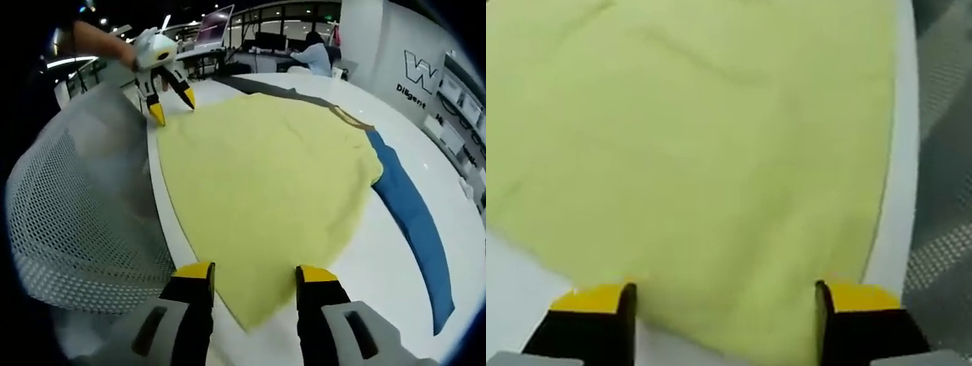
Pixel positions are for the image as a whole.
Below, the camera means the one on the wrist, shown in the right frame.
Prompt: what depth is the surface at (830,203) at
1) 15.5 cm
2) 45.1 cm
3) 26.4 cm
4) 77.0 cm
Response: 1

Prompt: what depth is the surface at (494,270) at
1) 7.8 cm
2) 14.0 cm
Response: 2

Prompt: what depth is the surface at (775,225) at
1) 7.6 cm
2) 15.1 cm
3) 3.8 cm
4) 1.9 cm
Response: 2

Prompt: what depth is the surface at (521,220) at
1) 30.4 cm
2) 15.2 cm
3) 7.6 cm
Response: 2

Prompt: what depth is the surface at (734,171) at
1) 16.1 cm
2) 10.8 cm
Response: 1

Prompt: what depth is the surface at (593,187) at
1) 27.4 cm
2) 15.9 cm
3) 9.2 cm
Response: 2

